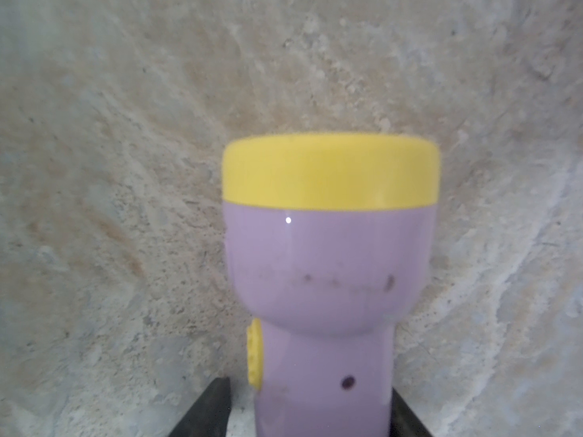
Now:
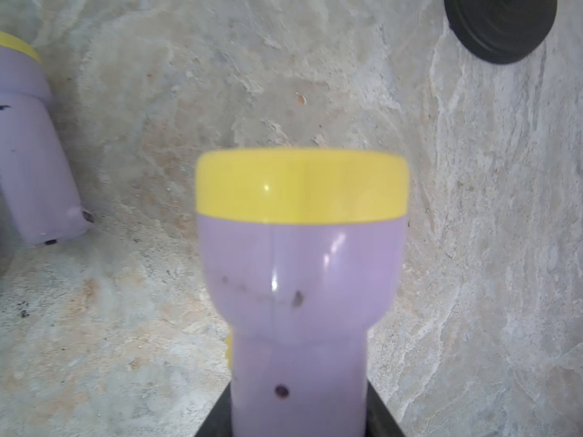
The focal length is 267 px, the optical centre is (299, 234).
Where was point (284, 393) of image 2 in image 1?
moved
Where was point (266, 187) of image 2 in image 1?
moved
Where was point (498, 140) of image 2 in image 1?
out of view
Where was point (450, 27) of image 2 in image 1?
out of view
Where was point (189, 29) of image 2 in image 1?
out of view
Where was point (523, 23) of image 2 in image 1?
out of view
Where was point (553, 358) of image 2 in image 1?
out of view
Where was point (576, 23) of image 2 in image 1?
out of view
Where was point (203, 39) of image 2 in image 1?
out of view
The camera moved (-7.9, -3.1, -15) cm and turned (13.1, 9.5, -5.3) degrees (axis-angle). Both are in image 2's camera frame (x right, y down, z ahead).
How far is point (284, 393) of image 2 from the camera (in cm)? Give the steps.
Match in image 1: it moved, so can't triangulate
Depth ~ 6.2 cm
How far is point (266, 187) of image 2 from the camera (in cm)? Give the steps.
Match in image 1: it moved, so can't triangulate
Depth ~ 5.3 cm
